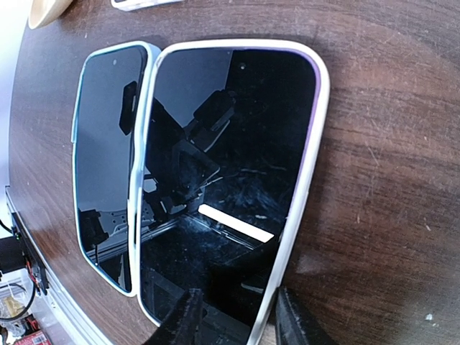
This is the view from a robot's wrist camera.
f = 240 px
- what depth is the phone at <116, 72> at
A. 5 inches
B. 3 inches
C. 2 inches
- A.
- need to line up on the phone at <116, 72>, how much each way
A. 3 inches to the right / 4 inches down
B. 3 inches to the left / 4 inches down
C. 3 inches to the left / 4 inches up
D. 3 inches to the right / 4 inches up
- C.
